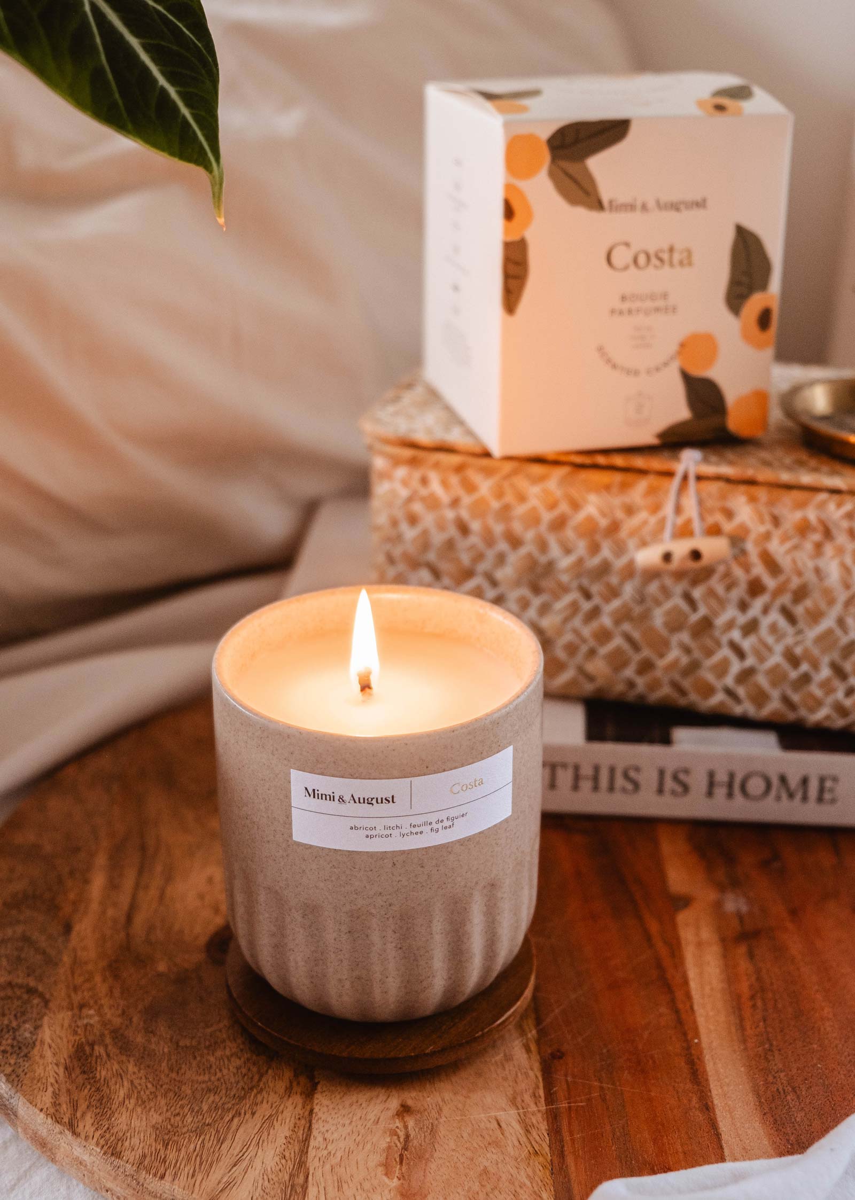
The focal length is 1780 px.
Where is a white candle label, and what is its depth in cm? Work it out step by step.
Position in the image: (401, 807)
Opposite edges: (290, 818), (509, 794)
Apparent size = sqrt((509 - 290)^2 + (818 - 794)^2) = 220 px
Physical size ≈ 5.6 cm
Depth = focal length * physical size / apparent size = 1780 * 5.6 / 220 = 45.3 cm
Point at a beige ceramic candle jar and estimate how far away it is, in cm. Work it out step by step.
Position in the image: (380, 799)
Opposite edges: (380, 587), (380, 1019)
Apparent size = 1019 - 587 = 432 px
Physical size ≈ 11.5 cm
Depth = focal length * physical size / apparent size = 1780 * 11.5 / 432 = 47.4 cm
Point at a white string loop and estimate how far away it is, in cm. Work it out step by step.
Position in the image: (674, 495)
Opposite edges: (669, 540), (690, 449)
Apparent size = sqrt((690 - 669)^2 + (540 - 449)^2) = 93 px
Physical size ≈ 3.1 cm
Depth = focal length * physical size / apparent size = 1780 * 3.1 / 93 = 59.3 cm
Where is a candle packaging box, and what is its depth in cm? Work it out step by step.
Position in the image: (604, 256)
Opposite edges: (561, 450), (644, 76)
Apparent size = sqrt((644 - 561)^2 + (450 - 76)^2) = 383 px
Physical size ≈ 12.7 cm
Depth = focal length * physical size / apparent size = 1780 * 12.7 / 383 = 59.0 cm
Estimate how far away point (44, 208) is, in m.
0.674
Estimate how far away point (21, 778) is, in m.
0.610
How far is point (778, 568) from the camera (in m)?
0.585
